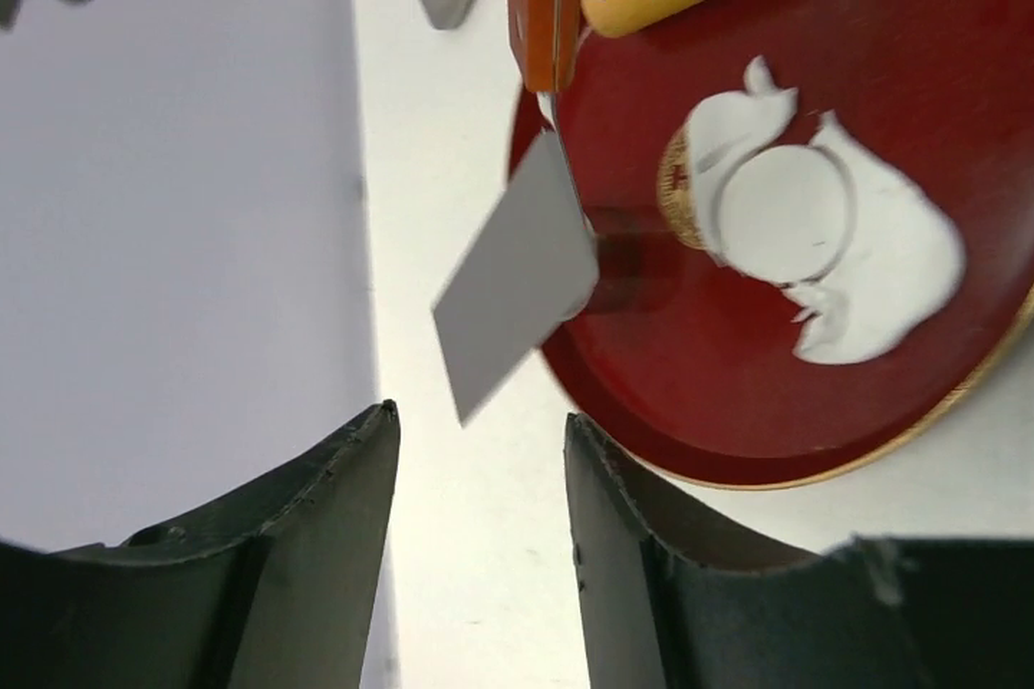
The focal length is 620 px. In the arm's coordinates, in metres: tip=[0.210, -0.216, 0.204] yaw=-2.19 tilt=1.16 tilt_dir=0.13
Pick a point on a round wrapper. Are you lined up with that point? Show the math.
Round wrapper: at (784, 214)
Spot straight below the gripper: (883, 358)
Gap right in the image ≈ -0.046 m
Gap up in the image ≈ 0.059 m
Image right, in the arm's axes = (cos(yaw), sin(yaw)) = (cos(-2.19), sin(-2.19)) = (-0.580, -0.814)
Image up, in the arm's axes = (-sin(yaw), cos(yaw)) = (0.814, -0.580)
Move = gap right × image right + gap up × image up = -0.046 × (-0.580, -0.814) + 0.059 × (0.814, -0.580) = (0.075, 0.003) m
Target = tip + move = (0.210, -0.216) + (0.075, 0.003) = (0.285, -0.213) m
Distance to move = √(0.075² + 0.003²) = 0.075 m
Lined up (within 0.02 m)? 0.075 ≥ 0.02, so no
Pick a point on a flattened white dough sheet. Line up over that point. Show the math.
Flattened white dough sheet: at (892, 264)
Spot straight below the gripper: (883, 358)
Gap right in the image ≈ 0.001 m
Gap up in the image ≈ 0.038 m
Image right, in the arm's axes = (cos(yaw), sin(yaw)) = (cos(-2.19), sin(-2.19)) = (-0.580, -0.814)
Image up, in the arm's axes = (-sin(yaw), cos(yaw)) = (0.814, -0.580)
Move = gap right × image right + gap up × image up = 0.001 × (-0.580, -0.814) + 0.038 × (0.814, -0.580) = (0.030, -0.023) m
Target = tip + move = (0.210, -0.216) + (0.030, -0.023) = (0.240, -0.239) m
Distance to move = √(0.030² + (-0.023)²) = 0.038 m
Already lined up (within 0.02 m)? 0.038 ≥ 0.02, so no
